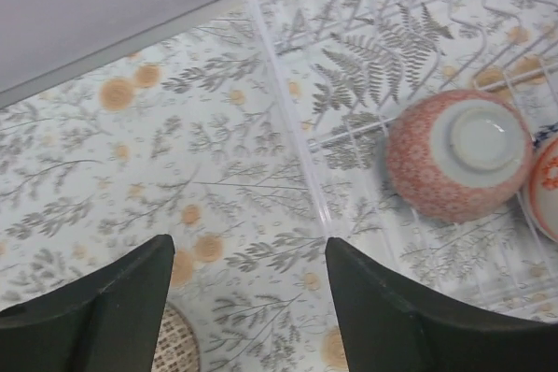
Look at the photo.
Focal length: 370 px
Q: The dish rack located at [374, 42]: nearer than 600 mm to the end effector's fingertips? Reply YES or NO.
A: YES
